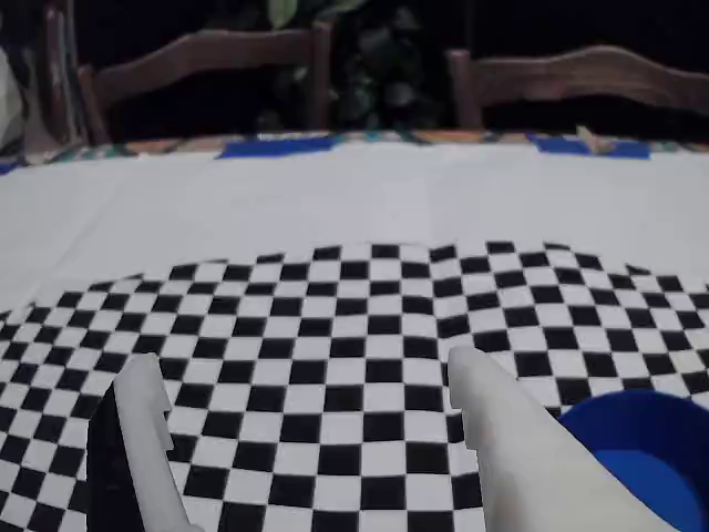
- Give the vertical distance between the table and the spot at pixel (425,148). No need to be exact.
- 0 cm
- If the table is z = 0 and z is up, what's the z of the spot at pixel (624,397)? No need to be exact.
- 4 cm
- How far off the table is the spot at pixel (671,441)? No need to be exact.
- 2 cm
